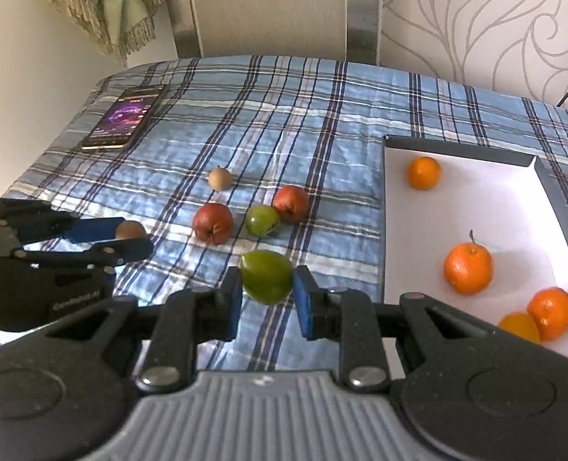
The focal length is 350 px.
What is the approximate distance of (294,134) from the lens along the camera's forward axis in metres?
0.40

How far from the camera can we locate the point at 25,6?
0.39 meters

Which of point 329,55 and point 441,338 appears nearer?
point 441,338

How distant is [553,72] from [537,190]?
413 mm

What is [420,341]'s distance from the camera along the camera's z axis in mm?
70

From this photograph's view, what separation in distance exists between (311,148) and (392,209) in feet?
0.40

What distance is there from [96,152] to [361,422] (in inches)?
18.07

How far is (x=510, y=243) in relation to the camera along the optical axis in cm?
27.5

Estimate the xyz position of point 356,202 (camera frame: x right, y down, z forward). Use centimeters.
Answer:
(6.8, -2.6, 32.6)

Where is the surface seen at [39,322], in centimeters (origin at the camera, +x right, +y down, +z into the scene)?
(-12.6, 5.2, 14.8)

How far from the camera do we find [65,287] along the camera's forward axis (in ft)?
0.53

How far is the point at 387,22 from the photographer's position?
0.54 meters

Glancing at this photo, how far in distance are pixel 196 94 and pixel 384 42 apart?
36.2 cm

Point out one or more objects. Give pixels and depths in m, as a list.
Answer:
- green fruit [264,282]: 0.146 m

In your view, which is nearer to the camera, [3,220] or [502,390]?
[502,390]

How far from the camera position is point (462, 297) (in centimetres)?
24.5

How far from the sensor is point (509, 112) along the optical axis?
1.366ft

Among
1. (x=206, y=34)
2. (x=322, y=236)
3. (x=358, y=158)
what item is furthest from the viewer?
(x=206, y=34)
